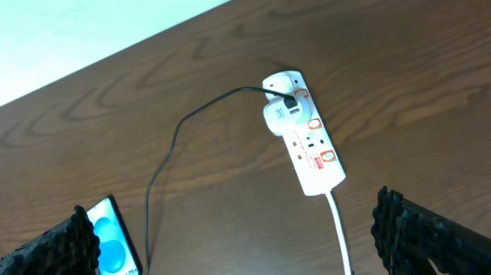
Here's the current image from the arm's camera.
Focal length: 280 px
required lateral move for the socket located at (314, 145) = Right
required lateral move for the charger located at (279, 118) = Right
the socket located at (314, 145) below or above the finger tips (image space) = Above
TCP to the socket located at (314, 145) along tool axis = 313 mm
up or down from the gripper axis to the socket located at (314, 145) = Down
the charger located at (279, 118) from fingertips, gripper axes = Right: 81 mm; down: 98 mm; forward: 326 mm
